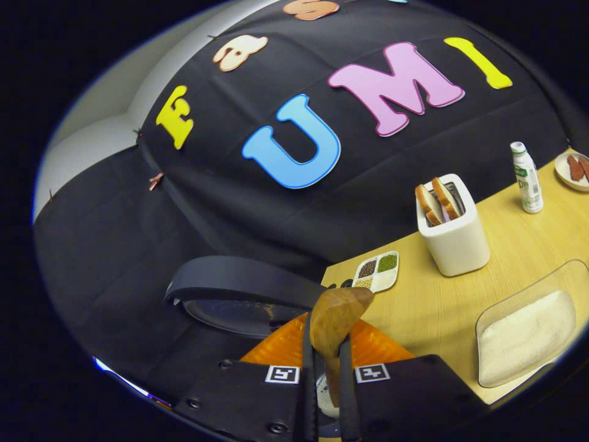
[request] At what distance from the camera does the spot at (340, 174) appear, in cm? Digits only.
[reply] 62.5
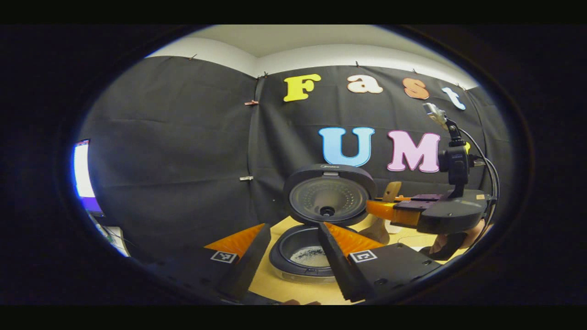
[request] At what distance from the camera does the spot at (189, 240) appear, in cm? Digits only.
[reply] 64.6
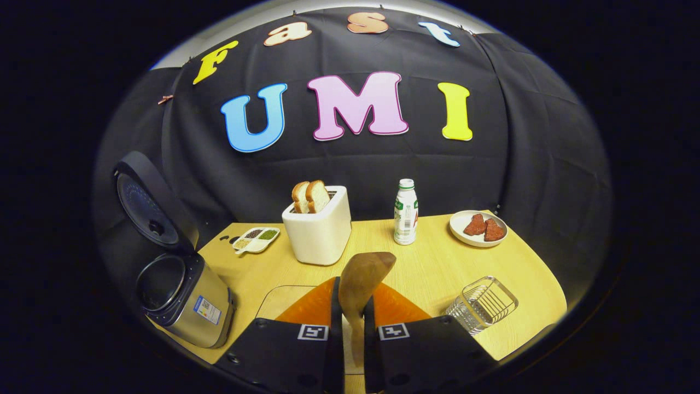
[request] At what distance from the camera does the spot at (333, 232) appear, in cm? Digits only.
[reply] 40.6
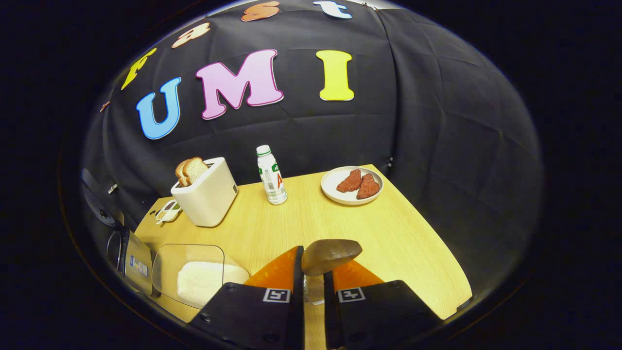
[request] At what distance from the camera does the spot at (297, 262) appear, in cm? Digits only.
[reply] 10.7
